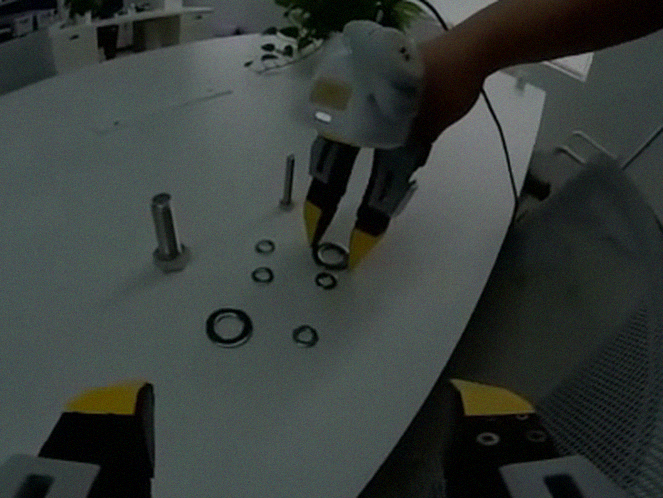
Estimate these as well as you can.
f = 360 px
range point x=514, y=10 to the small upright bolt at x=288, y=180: 26.8 cm
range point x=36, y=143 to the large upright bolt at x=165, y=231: 41.4 cm
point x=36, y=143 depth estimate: 41.7 cm
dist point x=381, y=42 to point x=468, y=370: 24.6 cm
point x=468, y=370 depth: 26.7 cm
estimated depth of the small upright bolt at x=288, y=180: 35.5 cm
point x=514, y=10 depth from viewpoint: 20.7 cm
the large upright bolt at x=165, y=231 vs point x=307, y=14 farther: point x=307, y=14
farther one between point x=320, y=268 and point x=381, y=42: point x=320, y=268
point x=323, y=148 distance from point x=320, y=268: 10.4 cm
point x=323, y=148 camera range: 27.6 cm
